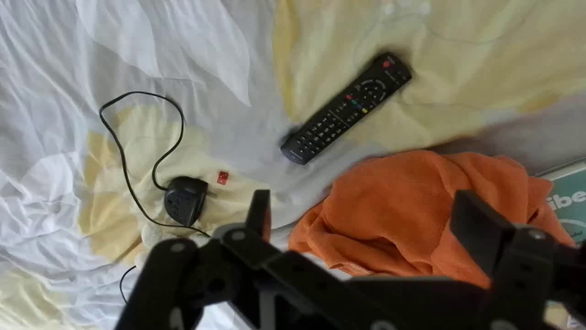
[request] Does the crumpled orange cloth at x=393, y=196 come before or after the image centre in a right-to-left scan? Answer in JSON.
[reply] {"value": "before"}
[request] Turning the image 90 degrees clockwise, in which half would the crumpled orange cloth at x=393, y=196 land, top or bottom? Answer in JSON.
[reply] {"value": "bottom"}
